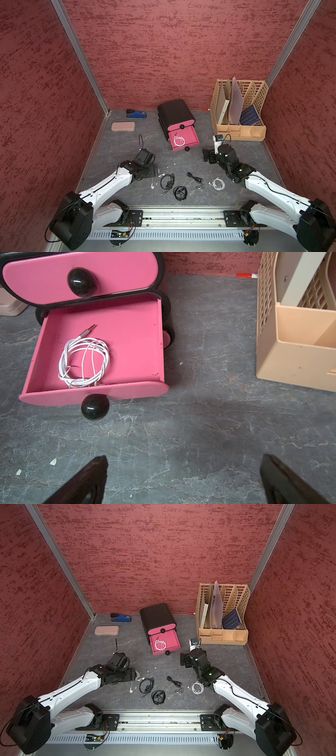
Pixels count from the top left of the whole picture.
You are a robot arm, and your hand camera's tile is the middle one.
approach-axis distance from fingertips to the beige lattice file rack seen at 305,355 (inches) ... 5.4
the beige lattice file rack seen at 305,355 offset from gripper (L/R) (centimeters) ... right by 15.7
